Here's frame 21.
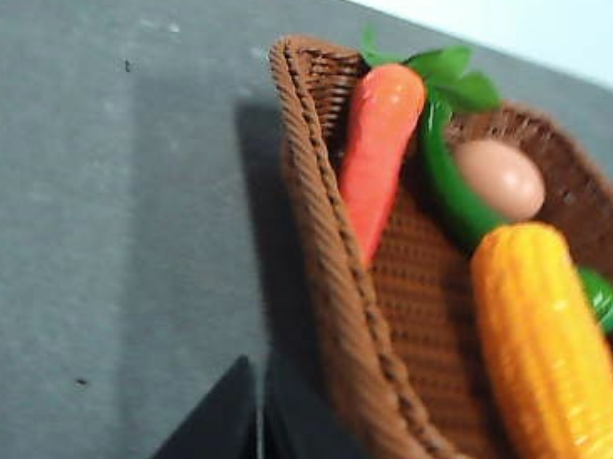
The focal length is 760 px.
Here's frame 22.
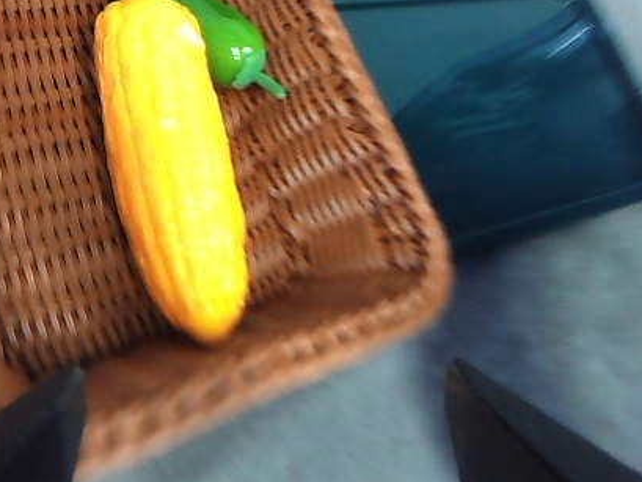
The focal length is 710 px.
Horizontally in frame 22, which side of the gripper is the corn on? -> Left
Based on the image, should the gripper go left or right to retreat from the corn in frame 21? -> Left
